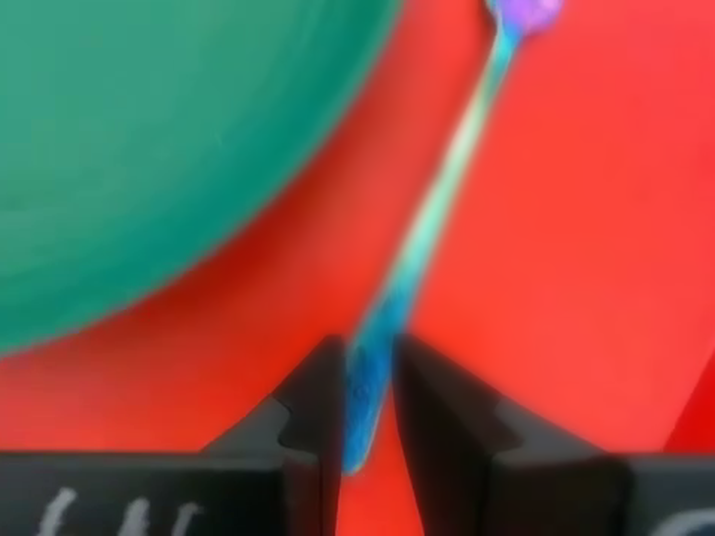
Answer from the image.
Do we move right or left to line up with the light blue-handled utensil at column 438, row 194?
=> right
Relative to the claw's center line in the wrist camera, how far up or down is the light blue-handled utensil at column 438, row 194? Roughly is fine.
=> up by 1 in
